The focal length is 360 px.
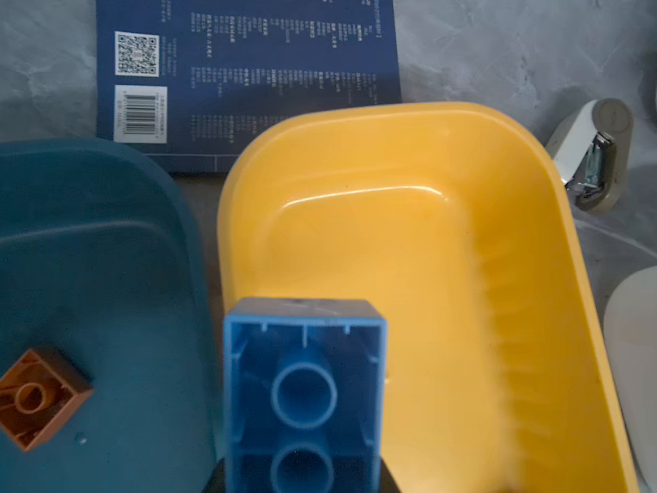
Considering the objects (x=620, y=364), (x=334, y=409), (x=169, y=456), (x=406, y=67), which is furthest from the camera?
(x=406, y=67)

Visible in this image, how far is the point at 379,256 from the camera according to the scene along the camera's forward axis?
22.3cm

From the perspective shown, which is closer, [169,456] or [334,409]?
[334,409]

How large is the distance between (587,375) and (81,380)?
24.7cm

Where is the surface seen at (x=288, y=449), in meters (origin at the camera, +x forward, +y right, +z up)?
(0.068, -0.008, -0.037)

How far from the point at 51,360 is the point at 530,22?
37.3cm

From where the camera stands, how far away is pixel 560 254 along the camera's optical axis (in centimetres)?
18.4

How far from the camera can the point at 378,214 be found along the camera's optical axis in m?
0.229

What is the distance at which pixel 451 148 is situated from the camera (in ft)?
0.674

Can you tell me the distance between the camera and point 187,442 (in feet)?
0.613

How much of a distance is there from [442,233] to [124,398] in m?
0.204

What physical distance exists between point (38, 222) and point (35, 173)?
46 millimetres

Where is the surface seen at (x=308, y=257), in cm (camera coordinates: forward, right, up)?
(21.3, -1.2, -0.7)

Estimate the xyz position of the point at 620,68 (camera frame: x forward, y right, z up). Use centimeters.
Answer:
(29.1, 21.8, 12.3)

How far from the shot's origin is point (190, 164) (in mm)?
211

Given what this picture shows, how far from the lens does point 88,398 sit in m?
0.183

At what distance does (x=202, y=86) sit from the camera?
222 millimetres

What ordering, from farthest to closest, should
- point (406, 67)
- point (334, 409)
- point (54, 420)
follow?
point (406, 67), point (54, 420), point (334, 409)

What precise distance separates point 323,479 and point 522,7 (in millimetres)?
335

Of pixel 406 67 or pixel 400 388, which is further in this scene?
pixel 406 67

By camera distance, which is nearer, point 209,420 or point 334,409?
point 334,409

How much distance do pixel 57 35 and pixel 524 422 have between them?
1.169 feet

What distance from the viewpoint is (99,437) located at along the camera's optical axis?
0.181 m
